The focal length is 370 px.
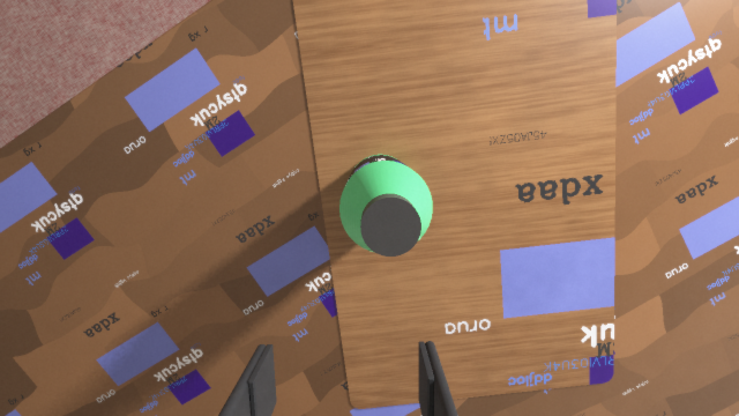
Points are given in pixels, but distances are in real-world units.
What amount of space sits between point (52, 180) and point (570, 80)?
0.471 meters

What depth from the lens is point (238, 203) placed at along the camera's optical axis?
1.111ft

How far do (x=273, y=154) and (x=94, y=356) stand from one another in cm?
27.5

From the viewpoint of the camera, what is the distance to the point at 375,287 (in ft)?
1.158

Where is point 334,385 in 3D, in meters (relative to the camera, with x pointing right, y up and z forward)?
(-0.036, -0.181, 0.374)

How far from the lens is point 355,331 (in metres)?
0.361

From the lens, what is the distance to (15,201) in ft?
1.106

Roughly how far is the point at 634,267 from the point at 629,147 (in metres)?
0.115

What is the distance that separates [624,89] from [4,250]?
58.6cm

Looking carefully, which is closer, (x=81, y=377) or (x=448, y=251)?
(x=448, y=251)

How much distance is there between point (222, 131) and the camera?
1.071 ft

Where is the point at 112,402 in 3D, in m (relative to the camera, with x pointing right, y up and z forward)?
(-0.263, -0.200, 0.376)

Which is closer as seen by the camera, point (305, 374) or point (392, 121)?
point (392, 121)

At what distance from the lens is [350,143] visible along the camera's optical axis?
328mm

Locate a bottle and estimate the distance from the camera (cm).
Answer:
(386, 213), 17.9 cm

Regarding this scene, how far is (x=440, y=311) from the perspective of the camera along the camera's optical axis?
14.10 inches

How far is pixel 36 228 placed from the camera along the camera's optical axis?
1.121 ft

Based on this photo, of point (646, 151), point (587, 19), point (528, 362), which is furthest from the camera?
point (528, 362)
